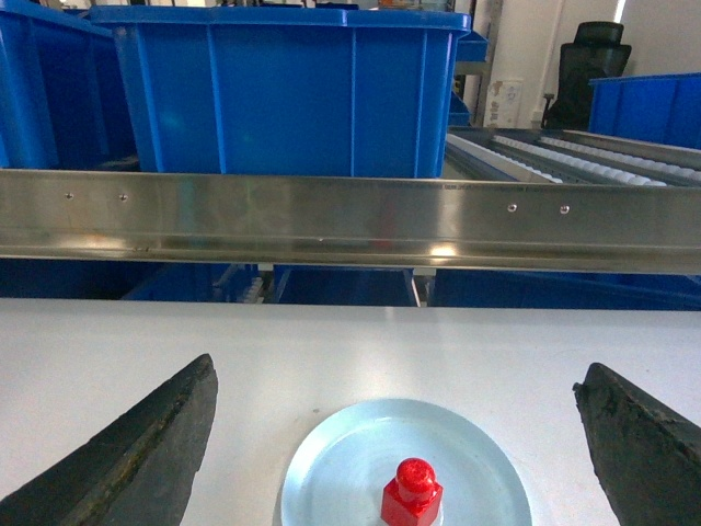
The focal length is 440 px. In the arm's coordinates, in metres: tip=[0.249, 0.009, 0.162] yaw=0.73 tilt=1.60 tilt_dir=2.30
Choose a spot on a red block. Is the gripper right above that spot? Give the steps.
Red block: at (413, 494)
Where the gripper would land: below the image
Gap right in the image ~ 0.029 m
Gap up in the image ~ 0.109 m
Image right, in the arm's axes = (cos(yaw), sin(yaw)) = (cos(0.73), sin(0.73)) = (0.745, 0.667)
Image up, in the arm's axes = (-sin(yaw), cos(yaw)) = (-0.667, 0.745)
Move = gap right * image right + gap up * image up = 0.029 * (0.745, 0.667) + 0.109 * (-0.667, 0.745) = (-0.051, 0.101) m
New position = tip + move = (0.249, 0.009) + (-0.051, 0.101) = (0.198, 0.110) m
Distance to move = sqrt((-0.051)**2 + 0.101**2) = 0.113 m
Lined up (within 0.02 m)? 0.113 >= 0.02, so no
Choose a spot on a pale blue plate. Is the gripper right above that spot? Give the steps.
Pale blue plate: at (341, 461)
Where the gripper would land: below the image
Gap right in the image ~ -0.021 m
Gap up in the image ~ 0.169 m
Image right, in the arm's axes = (cos(yaw), sin(yaw)) = (cos(0.73), sin(0.73)) = (0.745, 0.667)
Image up, in the arm's axes = (-sin(yaw), cos(yaw)) = (-0.667, 0.745)
Move = gap right * image right + gap up * image up = -0.021 * (0.745, 0.667) + 0.169 * (-0.667, 0.745) = (-0.128, 0.112) m
New position = tip + move = (0.249, 0.009) + (-0.128, 0.112) = (0.121, 0.121) m
Distance to move = sqrt((-0.128)**2 + 0.112**2) = 0.170 m
Lined up (within 0.02 m)? 0.170 >= 0.02, so no
